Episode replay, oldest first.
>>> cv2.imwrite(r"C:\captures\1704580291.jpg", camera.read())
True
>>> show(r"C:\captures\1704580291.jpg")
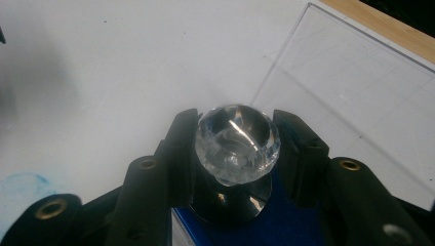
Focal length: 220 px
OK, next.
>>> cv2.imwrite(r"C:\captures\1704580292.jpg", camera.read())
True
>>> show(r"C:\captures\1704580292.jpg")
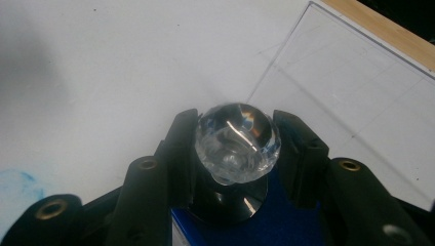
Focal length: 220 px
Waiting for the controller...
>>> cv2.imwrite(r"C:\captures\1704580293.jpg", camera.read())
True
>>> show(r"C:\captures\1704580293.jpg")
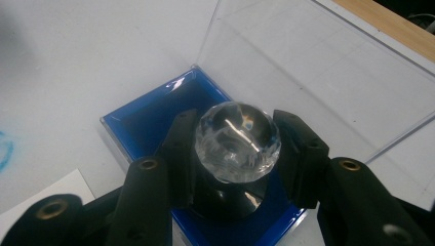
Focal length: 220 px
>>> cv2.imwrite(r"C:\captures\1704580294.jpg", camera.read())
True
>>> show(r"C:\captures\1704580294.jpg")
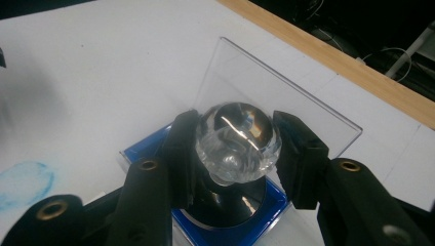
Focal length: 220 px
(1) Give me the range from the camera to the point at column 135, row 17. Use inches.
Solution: 15 inches
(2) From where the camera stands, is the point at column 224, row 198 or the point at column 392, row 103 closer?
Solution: the point at column 224, row 198
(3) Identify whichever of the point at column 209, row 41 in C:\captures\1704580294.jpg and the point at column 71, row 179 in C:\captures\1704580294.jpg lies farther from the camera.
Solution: the point at column 209, row 41 in C:\captures\1704580294.jpg
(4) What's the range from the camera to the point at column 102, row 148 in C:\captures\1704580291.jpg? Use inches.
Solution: 7 inches
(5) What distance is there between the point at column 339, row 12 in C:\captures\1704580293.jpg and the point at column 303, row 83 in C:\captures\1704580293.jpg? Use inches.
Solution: 6 inches
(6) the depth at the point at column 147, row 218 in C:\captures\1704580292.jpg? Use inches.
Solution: 2 inches
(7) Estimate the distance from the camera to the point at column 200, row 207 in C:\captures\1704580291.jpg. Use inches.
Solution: 4 inches
